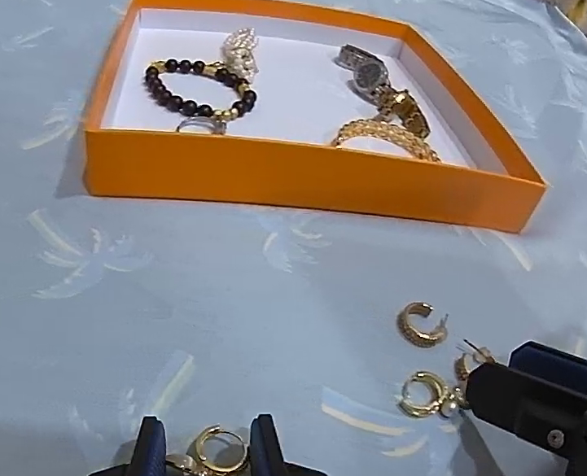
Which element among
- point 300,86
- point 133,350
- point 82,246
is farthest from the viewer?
point 300,86

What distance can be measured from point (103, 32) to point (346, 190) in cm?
22.5

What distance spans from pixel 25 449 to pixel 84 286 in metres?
0.06

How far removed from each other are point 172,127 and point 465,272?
153 millimetres

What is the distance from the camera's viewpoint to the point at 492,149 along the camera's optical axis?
263mm

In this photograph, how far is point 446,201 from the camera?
216 millimetres

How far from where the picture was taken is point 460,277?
201mm

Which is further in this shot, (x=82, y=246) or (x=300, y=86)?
(x=300, y=86)

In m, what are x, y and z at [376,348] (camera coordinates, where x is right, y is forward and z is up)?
(0.028, 0.164, -0.036)

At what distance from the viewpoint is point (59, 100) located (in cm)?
24.1

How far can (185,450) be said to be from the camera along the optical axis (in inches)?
4.80

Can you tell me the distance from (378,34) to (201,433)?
0.33 meters

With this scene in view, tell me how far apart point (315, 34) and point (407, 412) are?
0.29 meters

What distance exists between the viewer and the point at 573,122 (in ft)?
1.20

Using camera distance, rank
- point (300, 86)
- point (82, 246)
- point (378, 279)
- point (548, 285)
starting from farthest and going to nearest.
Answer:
point (300, 86), point (548, 285), point (378, 279), point (82, 246)

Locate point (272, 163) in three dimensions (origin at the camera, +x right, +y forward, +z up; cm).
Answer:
(-0.8, 19.1, 2.9)

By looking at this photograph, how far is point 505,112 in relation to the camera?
0.35 metres

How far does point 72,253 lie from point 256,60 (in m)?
0.20

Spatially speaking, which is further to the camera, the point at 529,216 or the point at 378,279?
the point at 529,216

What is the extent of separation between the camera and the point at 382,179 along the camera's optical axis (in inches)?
8.02

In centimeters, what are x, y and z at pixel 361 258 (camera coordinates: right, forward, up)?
(2.7, 19.5, -0.8)

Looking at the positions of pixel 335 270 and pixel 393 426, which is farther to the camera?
pixel 335 270

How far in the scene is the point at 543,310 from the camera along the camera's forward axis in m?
0.20
